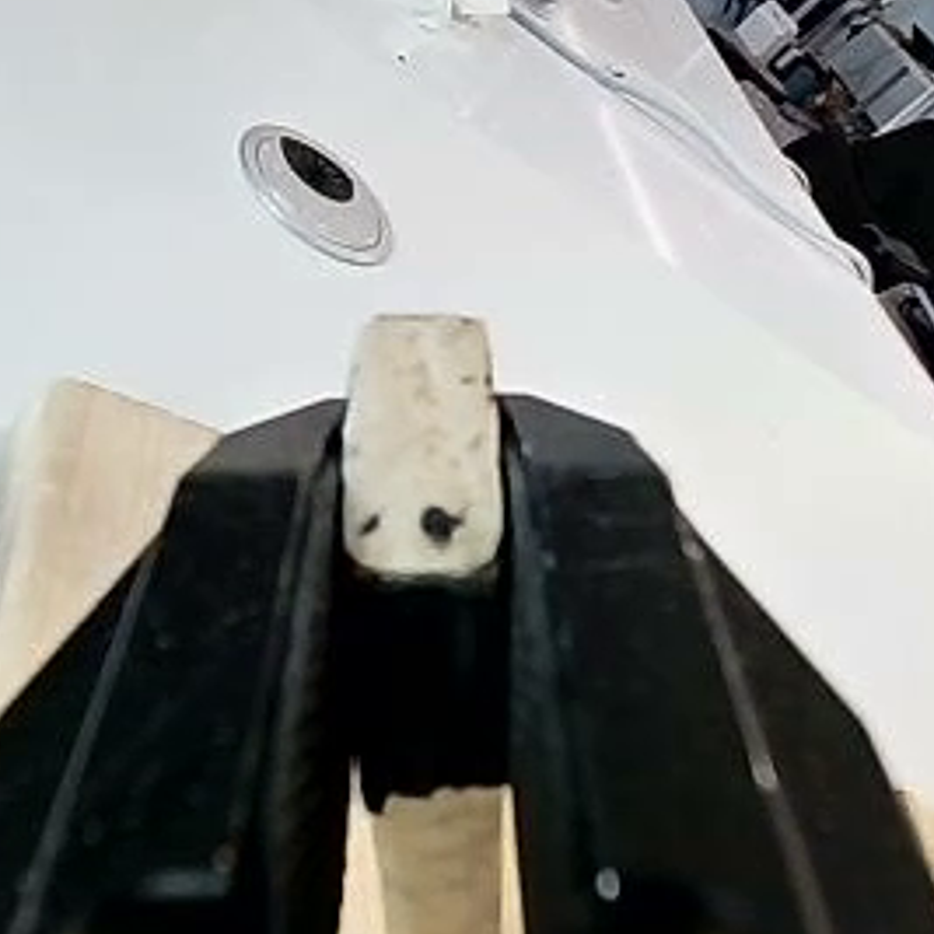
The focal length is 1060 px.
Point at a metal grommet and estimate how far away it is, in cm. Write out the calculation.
Pixel: (302, 183)
Opposite edges: (251, 131), (382, 262)
Size in the image = √((382 - 251)² + (262 - 131)²) = 185 px
Actual size ≈ 5.8 cm
Depth = focal length · actual size / size in the image = 1060 · 5.8 / 185 = 33.2 cm
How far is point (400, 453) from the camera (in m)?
0.078
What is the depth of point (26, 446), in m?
0.177
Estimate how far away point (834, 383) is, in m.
0.613
